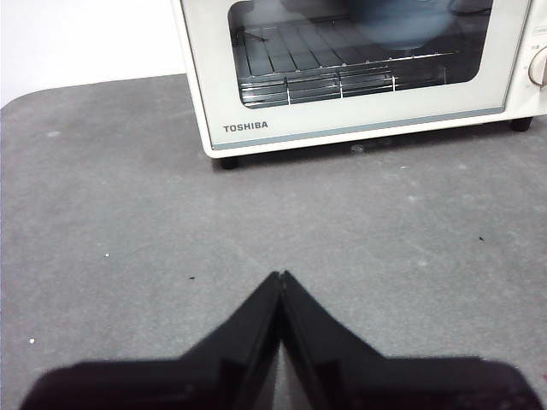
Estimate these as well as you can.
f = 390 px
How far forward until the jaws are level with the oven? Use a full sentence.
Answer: The approach depth from the fingertips to the oven is about 256 millimetres.
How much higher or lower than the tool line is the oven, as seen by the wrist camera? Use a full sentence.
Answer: In gripper coordinates, the vertical delta from the gripper's pointing axis to the oven is 59 millimetres up.
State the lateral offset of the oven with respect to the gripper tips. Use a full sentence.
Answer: With respect to the gripper tips, the lateral displacement of the oven is 6 millimetres right.
